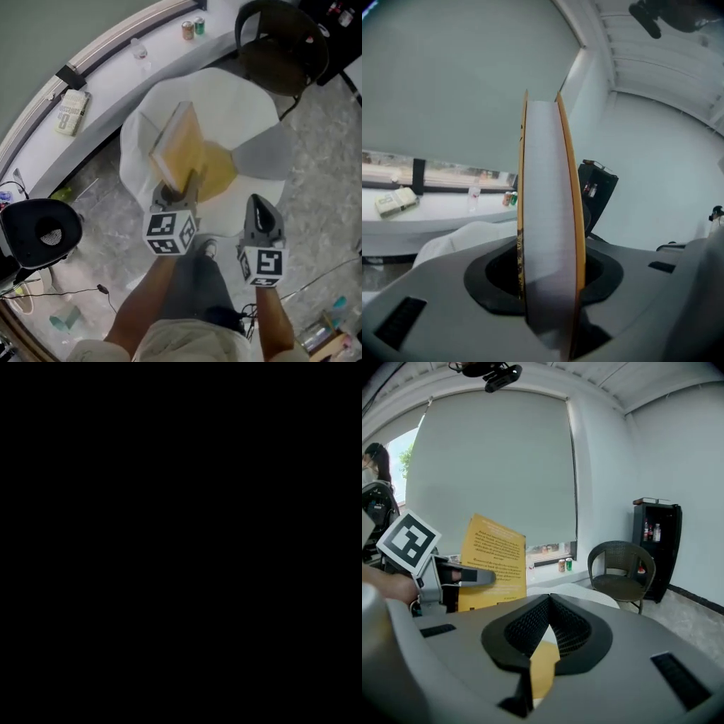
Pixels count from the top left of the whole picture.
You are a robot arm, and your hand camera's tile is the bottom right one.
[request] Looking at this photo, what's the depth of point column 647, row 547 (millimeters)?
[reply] 806 millimeters.
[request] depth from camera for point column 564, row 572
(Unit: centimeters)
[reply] 93.8 centimeters.
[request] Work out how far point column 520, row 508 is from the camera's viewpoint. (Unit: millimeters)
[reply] 927 millimeters.
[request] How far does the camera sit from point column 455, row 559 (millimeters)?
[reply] 908 millimeters.
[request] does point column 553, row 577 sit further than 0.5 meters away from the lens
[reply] Yes.
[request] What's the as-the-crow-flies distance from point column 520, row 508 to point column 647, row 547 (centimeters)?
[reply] 131.1 centimeters.
